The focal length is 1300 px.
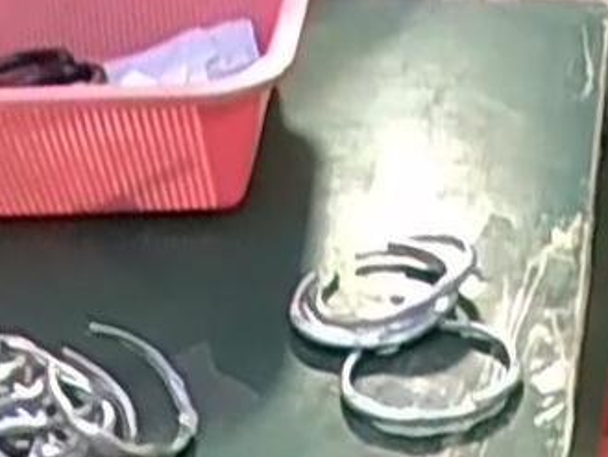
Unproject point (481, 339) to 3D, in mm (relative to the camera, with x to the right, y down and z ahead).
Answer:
(67, 42, 497)

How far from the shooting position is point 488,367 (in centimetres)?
48.3

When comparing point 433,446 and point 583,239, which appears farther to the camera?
point 583,239

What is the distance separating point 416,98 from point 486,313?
0.150 metres

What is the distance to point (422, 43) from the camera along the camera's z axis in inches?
26.96

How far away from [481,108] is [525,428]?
0.208 meters

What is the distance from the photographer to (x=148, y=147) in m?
0.548

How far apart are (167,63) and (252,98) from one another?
0.119 metres

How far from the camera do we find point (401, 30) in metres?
0.701

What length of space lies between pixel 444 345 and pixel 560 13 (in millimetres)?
279

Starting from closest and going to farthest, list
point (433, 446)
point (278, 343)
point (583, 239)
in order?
point (433, 446) → point (278, 343) → point (583, 239)

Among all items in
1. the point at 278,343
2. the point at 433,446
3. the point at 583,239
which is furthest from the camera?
the point at 583,239

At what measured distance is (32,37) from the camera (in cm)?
70.4

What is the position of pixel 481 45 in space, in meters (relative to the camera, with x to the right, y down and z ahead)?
(0.093, -0.096, 0.688)

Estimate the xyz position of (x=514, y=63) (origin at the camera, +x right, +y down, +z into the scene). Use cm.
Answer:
(10.6, -8.3, 66.6)

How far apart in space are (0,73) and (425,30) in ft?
0.742

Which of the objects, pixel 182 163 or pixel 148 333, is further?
pixel 182 163

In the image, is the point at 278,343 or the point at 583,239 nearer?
the point at 278,343

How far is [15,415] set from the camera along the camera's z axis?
437 millimetres

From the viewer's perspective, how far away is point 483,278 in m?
0.532

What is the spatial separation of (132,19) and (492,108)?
0.660 feet

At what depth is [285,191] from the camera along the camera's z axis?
591mm

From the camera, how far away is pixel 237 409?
47.9cm
